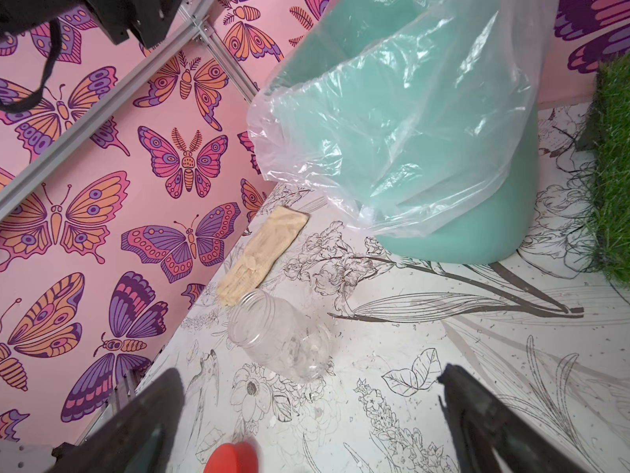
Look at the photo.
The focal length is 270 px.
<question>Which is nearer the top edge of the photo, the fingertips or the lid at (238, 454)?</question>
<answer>the fingertips</answer>
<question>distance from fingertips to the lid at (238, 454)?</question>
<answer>approximately 320 millimetres</answer>
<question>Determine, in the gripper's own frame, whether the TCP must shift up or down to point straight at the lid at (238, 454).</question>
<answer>down</answer>
